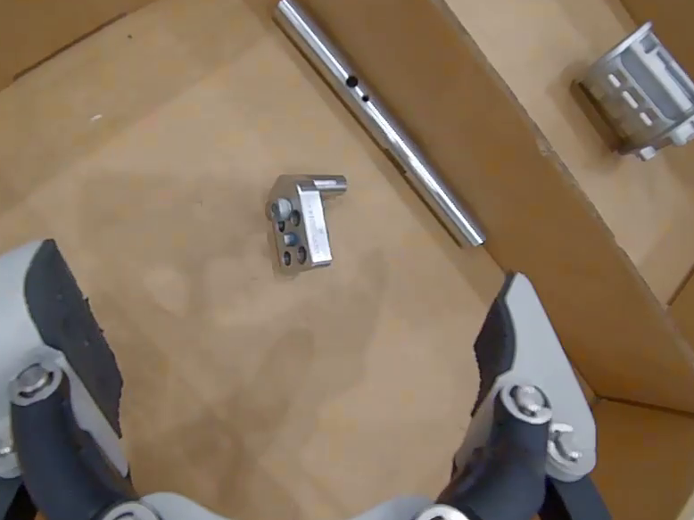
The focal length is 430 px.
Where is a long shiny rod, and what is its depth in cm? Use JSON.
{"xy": [378, 117], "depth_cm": 20.3}
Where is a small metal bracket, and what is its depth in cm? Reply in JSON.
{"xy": [307, 220], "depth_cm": 17.3}
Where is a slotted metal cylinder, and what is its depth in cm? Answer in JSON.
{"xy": [647, 94], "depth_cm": 21.8}
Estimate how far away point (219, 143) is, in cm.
19.3
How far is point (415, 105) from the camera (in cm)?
19.6
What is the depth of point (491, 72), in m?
0.160
